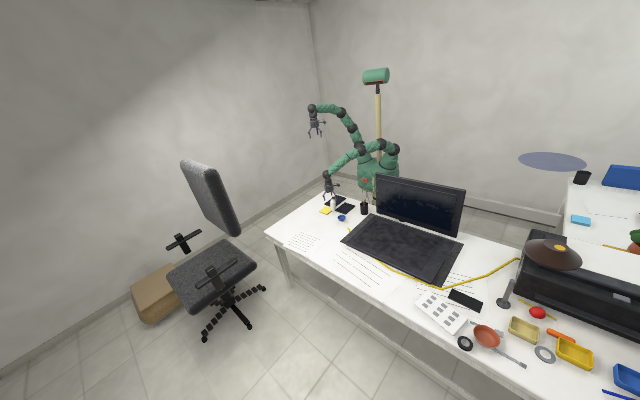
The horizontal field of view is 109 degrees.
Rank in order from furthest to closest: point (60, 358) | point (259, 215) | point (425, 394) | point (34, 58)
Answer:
point (259, 215) → point (60, 358) → point (34, 58) → point (425, 394)

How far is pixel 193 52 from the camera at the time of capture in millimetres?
2428

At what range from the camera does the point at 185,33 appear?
92.02 inches

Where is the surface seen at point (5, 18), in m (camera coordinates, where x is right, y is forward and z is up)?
(-2.186, 1.585, 1.261)

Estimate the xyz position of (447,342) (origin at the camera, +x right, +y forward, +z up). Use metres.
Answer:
(0.601, 1.074, -0.671)

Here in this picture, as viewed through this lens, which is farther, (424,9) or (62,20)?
(424,9)

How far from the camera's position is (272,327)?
2.039 m

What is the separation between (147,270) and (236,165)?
1.614 metres

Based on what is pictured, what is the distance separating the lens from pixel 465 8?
2214 mm

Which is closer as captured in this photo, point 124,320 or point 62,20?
point 62,20

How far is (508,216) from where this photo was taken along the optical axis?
9.181ft

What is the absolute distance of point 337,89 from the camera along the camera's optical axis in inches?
141.87

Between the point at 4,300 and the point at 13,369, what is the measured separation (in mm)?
700

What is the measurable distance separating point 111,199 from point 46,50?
48.93 inches

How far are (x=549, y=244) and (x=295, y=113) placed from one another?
332.1 cm

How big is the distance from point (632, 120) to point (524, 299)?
202.0 cm

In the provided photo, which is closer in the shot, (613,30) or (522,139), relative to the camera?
(613,30)

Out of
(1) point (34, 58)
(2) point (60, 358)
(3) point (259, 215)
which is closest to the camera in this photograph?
(1) point (34, 58)

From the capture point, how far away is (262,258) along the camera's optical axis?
9.246ft

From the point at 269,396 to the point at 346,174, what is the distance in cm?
340.7

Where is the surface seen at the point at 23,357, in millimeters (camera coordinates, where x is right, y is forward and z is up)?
(-2690, 2069, -1429)

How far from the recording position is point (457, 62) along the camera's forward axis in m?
2.447

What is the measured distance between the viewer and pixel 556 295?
1.069 m
